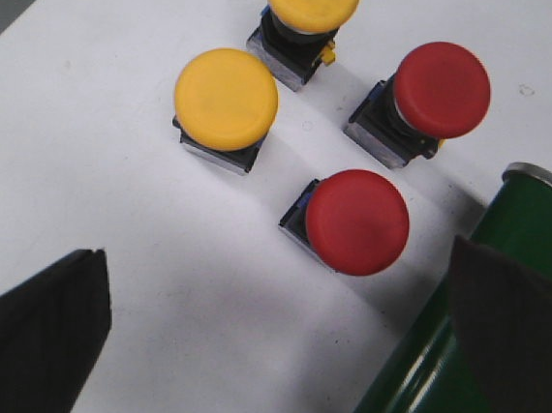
If this photo were rotated 180 degrees, would the red button at (356, 212) end up to the left or right of the yellow button at (225, 89)? Answer: left
If this image were a map with north pointing down, which of the red button at (356, 212) or the yellow button at (225, 89) would lie further north? Answer: the red button
Is a rightward move in the image the correct choice for getting from the yellow button at (225, 89) to the red button at (356, 212)? Answer: yes
